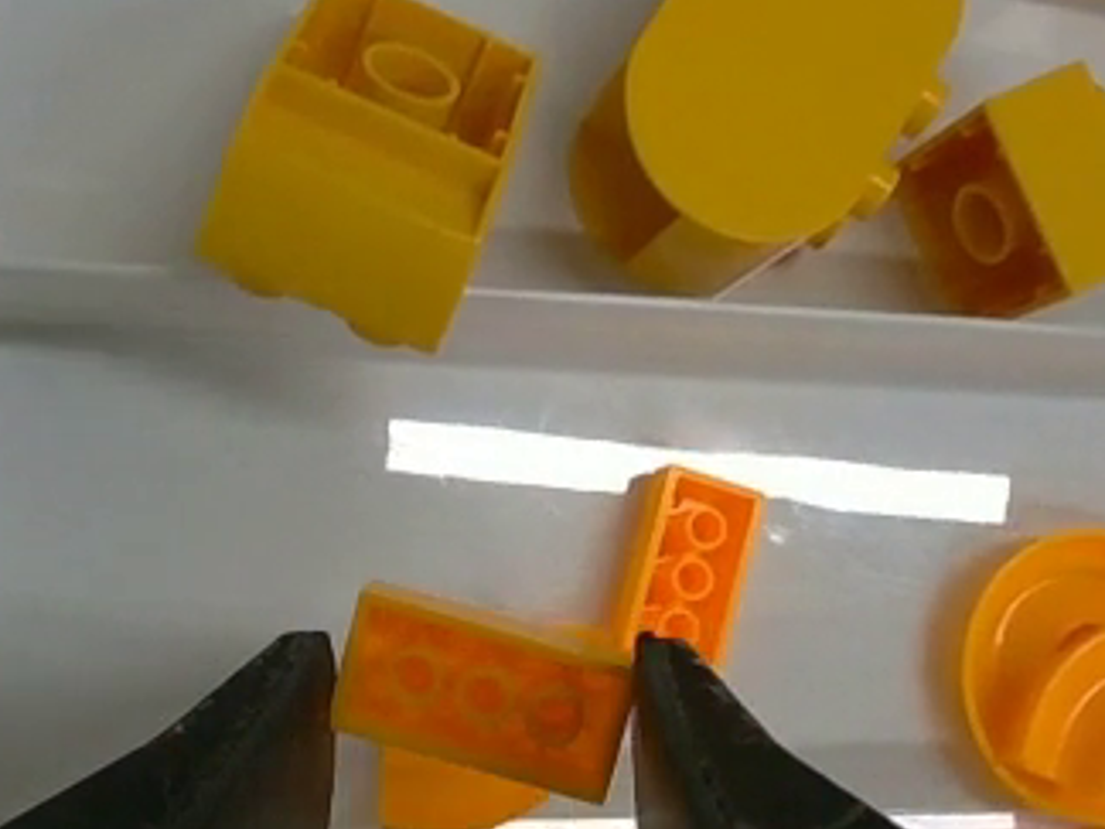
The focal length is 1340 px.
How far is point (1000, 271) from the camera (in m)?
0.21
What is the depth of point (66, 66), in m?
0.20
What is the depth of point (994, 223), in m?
0.21
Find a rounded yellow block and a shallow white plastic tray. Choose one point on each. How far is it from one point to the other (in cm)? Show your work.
Rounded yellow block: at (765, 93), depth ≈ 18.5 cm
Shallow white plastic tray: at (127, 469), depth ≈ 19.4 cm
Gap in the image plane ≈ 10.5 cm
Depth gap = 19.4 - 18.5 = 0.9 cm
Total distance = √(gap in the image plane² + depth gap²) = √(10.5² + 0.9²) = 10.5 cm
